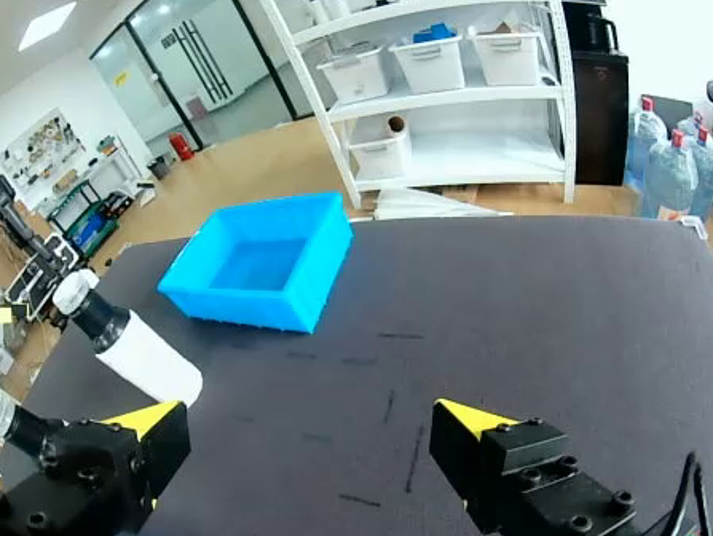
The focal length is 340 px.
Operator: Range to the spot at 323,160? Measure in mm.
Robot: 2486 millimetres
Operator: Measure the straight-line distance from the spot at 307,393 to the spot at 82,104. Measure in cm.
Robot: 521.2 centimetres
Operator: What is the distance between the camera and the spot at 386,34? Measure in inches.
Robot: 56.7 inches
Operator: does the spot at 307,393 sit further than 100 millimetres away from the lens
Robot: Yes
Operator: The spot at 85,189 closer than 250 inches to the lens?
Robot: Yes
